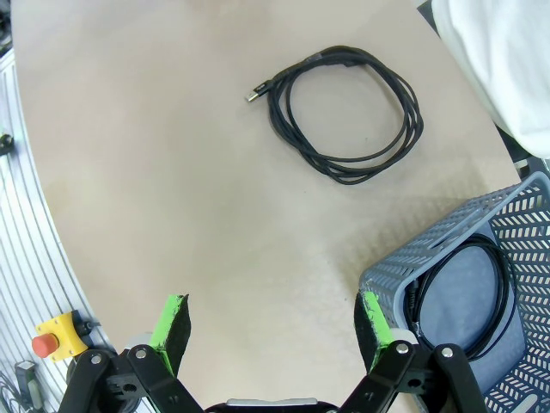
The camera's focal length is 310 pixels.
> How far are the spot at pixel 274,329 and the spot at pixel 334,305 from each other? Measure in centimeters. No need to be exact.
7 cm
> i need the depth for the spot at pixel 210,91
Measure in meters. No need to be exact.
0.35 m
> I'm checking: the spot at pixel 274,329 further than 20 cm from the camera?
Yep
